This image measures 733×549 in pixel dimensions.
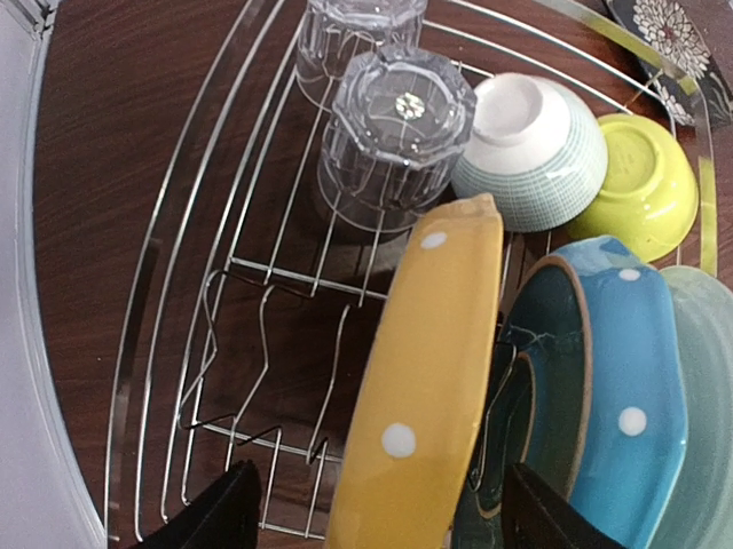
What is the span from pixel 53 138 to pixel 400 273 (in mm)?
353

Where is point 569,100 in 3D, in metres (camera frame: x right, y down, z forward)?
(0.115, -0.111, 0.192)

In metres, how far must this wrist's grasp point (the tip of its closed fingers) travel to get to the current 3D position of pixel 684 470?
0.110

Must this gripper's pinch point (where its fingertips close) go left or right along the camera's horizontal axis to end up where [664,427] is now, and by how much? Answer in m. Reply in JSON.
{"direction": "right", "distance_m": 0.073}

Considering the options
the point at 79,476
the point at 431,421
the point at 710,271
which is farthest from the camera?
the point at 79,476

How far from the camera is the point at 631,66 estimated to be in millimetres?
317

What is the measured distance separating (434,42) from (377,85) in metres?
0.186

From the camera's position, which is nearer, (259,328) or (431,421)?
(431,421)

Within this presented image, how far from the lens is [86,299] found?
0.240 m

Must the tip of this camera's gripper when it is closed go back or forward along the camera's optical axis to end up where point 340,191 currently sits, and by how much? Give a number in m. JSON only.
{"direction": "forward", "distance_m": 0.118}

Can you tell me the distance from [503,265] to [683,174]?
14.8 cm

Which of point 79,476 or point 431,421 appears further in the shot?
point 79,476

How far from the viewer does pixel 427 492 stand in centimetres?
7.0

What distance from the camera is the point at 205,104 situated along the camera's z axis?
0.262 meters

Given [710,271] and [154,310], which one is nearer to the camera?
[710,271]

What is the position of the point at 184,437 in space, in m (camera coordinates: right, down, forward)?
(-0.139, 0.109, 0.242)

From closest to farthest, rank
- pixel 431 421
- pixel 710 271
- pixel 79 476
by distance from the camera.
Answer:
1. pixel 431 421
2. pixel 710 271
3. pixel 79 476

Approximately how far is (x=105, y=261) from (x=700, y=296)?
36.6cm

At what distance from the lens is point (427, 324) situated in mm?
85

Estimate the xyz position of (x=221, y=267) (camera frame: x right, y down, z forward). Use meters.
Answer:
(-0.108, -0.014, 0.255)

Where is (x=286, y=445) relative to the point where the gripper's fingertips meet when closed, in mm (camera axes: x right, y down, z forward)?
(-64, 58, 157)

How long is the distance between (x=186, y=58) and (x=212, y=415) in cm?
29.0

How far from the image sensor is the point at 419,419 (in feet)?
0.245

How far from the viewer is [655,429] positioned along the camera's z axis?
0.251 feet

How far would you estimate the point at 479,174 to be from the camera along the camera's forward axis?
0.697ft

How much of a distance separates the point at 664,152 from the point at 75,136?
1.474 ft

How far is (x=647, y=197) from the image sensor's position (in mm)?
192
